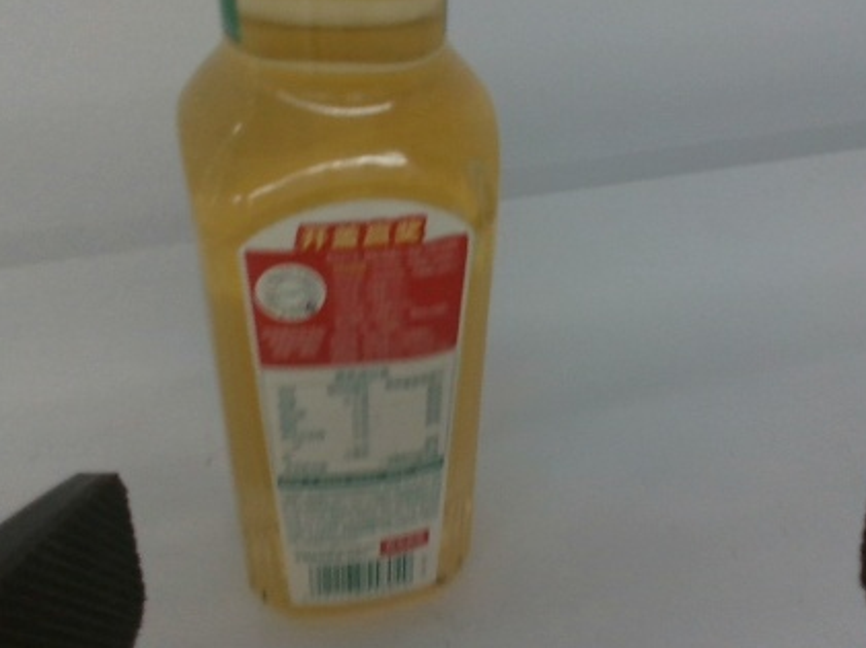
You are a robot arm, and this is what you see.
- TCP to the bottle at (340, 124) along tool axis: 6.4 cm
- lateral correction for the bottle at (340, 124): Left
